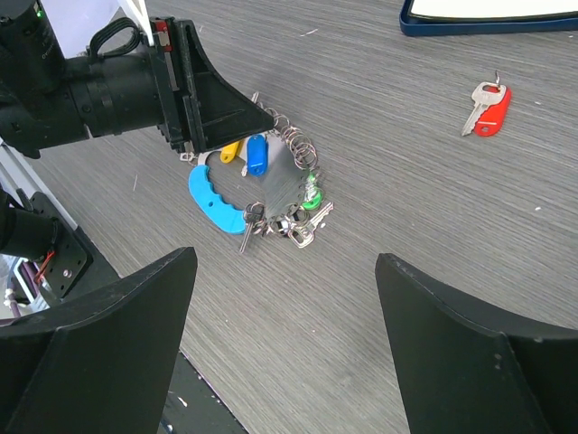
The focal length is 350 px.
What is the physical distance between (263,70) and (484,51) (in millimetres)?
238

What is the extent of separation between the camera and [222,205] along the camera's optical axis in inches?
15.30

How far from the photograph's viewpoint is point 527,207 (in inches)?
10.51

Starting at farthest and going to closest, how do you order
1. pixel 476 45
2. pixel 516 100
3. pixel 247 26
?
pixel 247 26 > pixel 476 45 > pixel 516 100

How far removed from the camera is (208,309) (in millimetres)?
364

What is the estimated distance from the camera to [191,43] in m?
0.256

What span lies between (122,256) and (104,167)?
0.151 m

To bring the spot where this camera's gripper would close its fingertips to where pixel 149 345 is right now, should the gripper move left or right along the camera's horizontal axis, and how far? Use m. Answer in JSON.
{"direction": "left", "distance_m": 0.039}

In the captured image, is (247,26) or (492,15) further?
(247,26)

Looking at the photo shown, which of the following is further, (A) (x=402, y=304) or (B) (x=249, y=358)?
(B) (x=249, y=358)

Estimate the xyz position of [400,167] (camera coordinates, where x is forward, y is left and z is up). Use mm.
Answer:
(320, -100, 44)

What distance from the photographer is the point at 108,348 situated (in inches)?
3.15

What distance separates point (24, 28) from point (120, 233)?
307 millimetres

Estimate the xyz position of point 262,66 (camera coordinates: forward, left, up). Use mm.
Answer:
(432, 34, 184)

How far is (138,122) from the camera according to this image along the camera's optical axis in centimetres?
26.6

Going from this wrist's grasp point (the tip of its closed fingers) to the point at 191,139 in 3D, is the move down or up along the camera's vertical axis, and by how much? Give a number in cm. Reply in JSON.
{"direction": "up", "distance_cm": 8.0}

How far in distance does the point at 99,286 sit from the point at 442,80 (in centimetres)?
45.3

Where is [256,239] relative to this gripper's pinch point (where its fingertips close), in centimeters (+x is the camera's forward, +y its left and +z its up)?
(21.4, 3.1, -0.5)

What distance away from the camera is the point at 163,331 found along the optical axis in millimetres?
114

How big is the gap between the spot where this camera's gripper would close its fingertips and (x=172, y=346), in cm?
5.4

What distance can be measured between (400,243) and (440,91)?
0.147 meters

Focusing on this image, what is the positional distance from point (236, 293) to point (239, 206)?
0.093 metres

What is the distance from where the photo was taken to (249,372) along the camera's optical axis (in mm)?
325

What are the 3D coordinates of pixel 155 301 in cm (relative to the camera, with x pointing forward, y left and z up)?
(10.7, 4.1, -2.6)

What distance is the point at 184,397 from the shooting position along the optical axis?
34.6cm

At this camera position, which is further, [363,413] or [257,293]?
[257,293]

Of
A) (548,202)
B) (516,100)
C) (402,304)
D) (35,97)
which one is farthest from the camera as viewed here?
(516,100)
